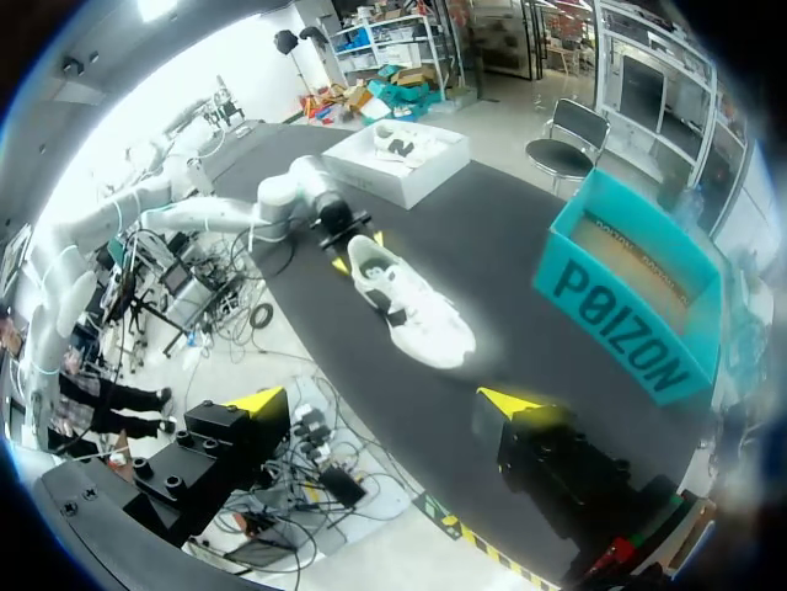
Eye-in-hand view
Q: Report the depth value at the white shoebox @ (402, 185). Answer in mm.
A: 579 millimeters
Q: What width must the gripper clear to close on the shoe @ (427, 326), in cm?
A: 8.9 centimeters
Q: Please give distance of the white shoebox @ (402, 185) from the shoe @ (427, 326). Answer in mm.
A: 364 millimeters
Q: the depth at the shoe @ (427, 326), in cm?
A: 39.3 centimeters
